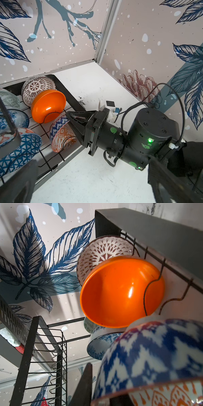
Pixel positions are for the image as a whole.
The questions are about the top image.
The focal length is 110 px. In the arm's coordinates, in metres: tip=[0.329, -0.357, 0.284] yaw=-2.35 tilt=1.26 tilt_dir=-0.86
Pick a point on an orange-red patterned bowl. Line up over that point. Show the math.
Orange-red patterned bowl: pixel (60, 140)
Where the gripper would land: (62, 202)
Gap right in the picture ≈ -0.032 m
Gap up in the picture ≈ 0.106 m
Picture right, in the arm's axes = (cos(yaw), sin(yaw)) = (cos(-2.35), sin(-2.35)) = (-0.703, -0.711)
Picture up, in the arm's axes = (-sin(yaw), cos(yaw)) = (0.711, -0.703)
Move = gap right · picture right + gap up · picture up = -0.032 · (-0.703, -0.711) + 0.106 · (0.711, -0.703) = (0.098, -0.052) m
New position = tip + move = (0.329, -0.357) + (0.098, -0.052) = (0.427, -0.409) m
Length of the move = √(0.098² + (-0.052)²) = 0.111 m
Lined up before the move (within 0.02 m)? 0.111 ≥ 0.02, so no
